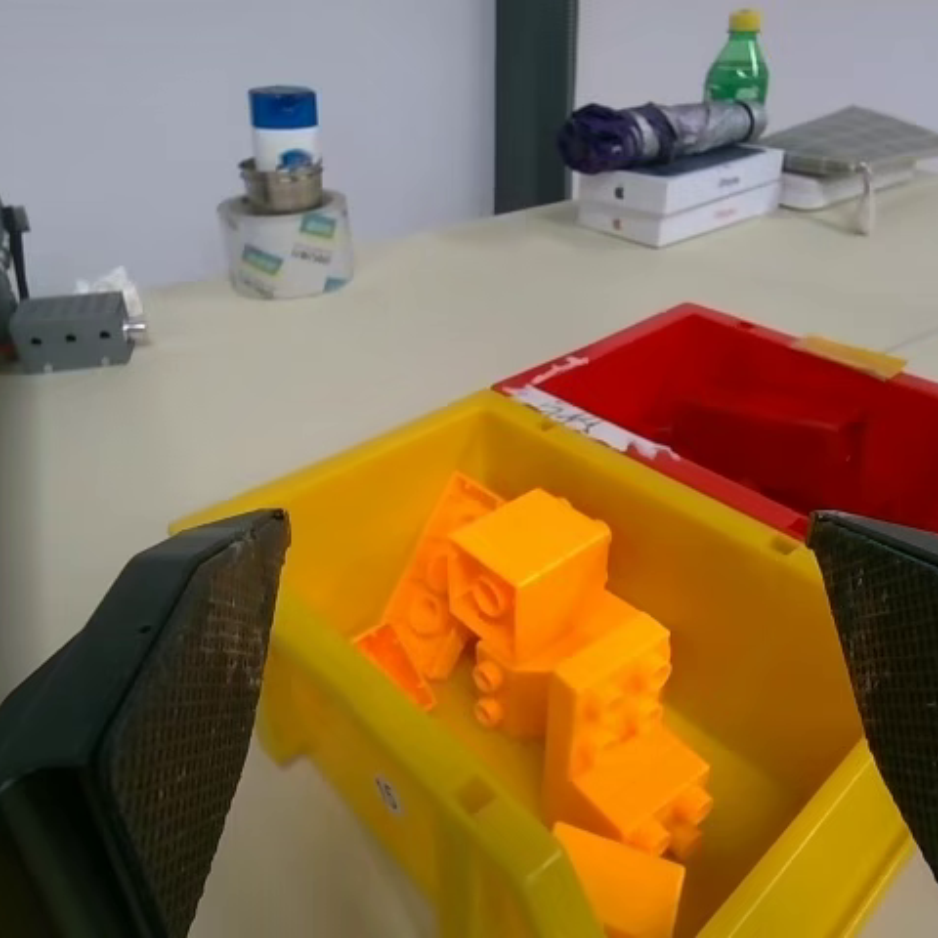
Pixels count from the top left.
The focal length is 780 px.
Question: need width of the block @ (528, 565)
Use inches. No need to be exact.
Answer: 2 inches

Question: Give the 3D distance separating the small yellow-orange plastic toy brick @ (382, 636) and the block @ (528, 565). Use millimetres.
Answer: 60 millimetres

